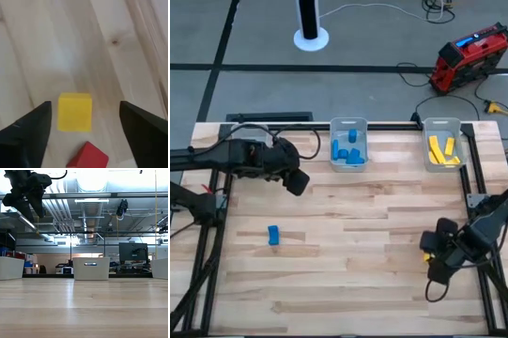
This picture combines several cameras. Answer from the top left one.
fingers-to-yellow block seen at [75, 112] vertical offset, tool frame:
Down by 14 mm.
fingers-to-red block seen at [87, 157] vertical offset, tool frame:
Down by 67 mm.
the red block seen at [87, 157] along-axis offset from fingertips:
20 mm.
gripper advance needed to reach the yellow block seen at [75, 112]:
18 mm.
sideways alignment to the yellow block seen at [75, 112]:
Left by 10 mm.
